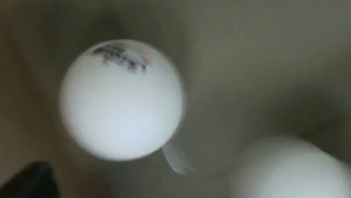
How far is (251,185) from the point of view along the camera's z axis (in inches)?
8.27

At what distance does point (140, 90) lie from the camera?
0.173 meters

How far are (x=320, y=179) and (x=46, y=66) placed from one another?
105mm

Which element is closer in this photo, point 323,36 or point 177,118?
point 177,118

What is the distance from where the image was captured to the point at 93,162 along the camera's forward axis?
21.5cm

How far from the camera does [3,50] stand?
0.189 metres

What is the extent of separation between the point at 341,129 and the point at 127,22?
0.305 ft

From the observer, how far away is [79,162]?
0.214 meters

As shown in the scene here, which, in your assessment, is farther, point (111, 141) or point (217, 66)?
point (217, 66)

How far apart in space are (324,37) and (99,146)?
0.321 ft

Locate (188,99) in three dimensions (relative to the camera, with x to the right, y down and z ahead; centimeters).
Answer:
(0.5, 0.0, 21.4)

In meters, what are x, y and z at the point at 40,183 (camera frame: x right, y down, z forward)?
(-0.025, 0.015, 0.108)

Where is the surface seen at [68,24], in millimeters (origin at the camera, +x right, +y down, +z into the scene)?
(-38, -27, 207)

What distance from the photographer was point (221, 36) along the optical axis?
0.213 metres

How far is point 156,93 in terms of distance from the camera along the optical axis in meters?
0.175

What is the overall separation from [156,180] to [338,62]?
0.084m

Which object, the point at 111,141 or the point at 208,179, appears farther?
the point at 208,179

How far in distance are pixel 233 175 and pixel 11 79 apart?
8.9 centimetres

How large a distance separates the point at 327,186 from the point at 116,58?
0.085 meters

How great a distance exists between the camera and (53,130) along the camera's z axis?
0.204 metres

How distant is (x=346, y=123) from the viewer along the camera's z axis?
0.224 m
